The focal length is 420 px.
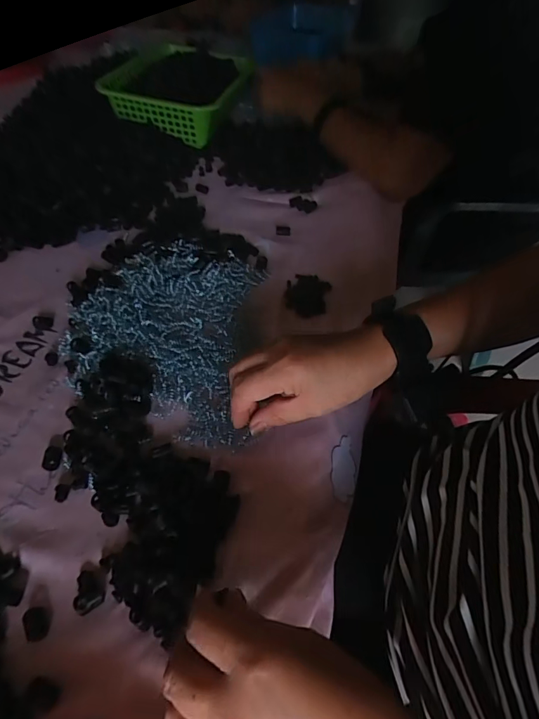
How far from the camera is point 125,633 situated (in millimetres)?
295

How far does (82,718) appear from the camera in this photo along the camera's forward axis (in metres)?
0.27

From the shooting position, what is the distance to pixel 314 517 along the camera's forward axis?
1.144 feet

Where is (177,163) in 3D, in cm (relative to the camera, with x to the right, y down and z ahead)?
(-14.9, -31.7, 67.3)

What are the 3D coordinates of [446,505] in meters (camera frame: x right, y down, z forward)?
(0.140, 0.116, 0.329)

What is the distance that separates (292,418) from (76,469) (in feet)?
0.65

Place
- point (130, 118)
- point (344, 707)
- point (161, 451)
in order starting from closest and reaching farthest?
point (344, 707), point (161, 451), point (130, 118)

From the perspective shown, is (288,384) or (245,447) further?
(245,447)

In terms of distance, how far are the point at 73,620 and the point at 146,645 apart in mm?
57

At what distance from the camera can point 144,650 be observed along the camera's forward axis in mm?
287

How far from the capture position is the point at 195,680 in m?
0.21

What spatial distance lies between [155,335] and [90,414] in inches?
4.29

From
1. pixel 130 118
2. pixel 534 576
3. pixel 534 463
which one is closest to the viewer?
pixel 534 576

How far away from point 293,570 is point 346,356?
6.76 inches

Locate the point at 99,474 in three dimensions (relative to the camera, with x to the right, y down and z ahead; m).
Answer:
(-0.147, 0.099, 0.358)

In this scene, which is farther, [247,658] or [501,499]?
[501,499]

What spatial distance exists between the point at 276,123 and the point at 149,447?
60.0 cm

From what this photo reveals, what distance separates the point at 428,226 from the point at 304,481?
1.613 feet

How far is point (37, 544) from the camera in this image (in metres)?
0.33

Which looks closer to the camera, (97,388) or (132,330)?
(97,388)

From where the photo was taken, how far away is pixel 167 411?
1.337ft

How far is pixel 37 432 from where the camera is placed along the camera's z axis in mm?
391

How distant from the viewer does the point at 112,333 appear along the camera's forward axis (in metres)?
0.44
